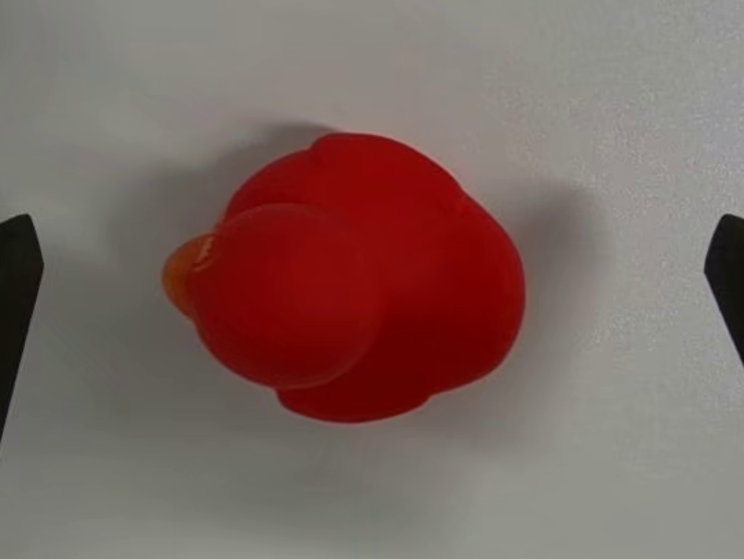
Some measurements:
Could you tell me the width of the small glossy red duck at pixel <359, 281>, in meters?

0.046 meters.

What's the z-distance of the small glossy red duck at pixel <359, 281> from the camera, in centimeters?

12.3 centimeters.

